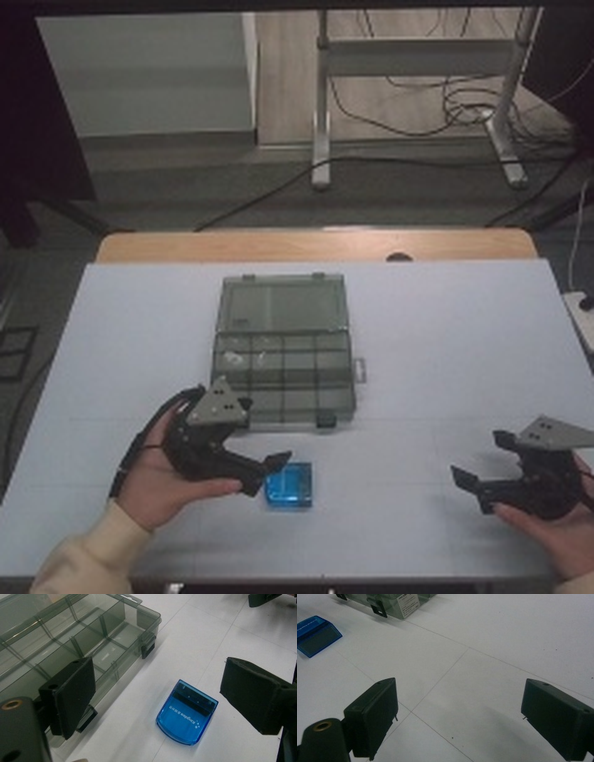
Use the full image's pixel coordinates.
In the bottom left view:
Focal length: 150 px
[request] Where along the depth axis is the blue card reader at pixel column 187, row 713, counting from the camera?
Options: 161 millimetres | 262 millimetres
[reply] 161 millimetres
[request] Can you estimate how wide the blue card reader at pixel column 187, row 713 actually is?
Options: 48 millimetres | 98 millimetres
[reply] 48 millimetres
